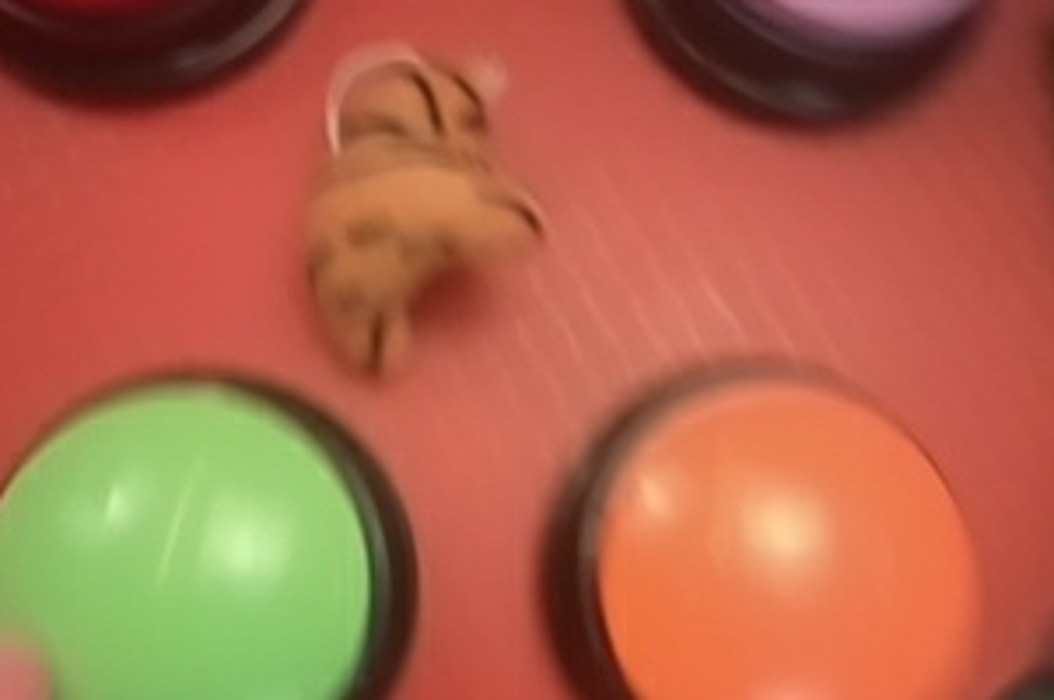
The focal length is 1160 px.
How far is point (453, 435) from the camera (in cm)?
24.6
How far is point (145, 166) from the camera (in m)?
0.247
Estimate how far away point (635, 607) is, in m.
0.215
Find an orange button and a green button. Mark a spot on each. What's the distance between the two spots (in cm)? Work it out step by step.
Orange button: at (782, 565), depth ≈ 21.5 cm
Green button: at (183, 544), depth ≈ 20.7 cm
Gap in the image plane ≈ 10.9 cm
Depth gap = 21.5 − 20.7 = 0.8 cm
Straight-line distance = √(gap in the image plane² + depth gap²) = √(10.9² + 0.8²) = 10.9 cm
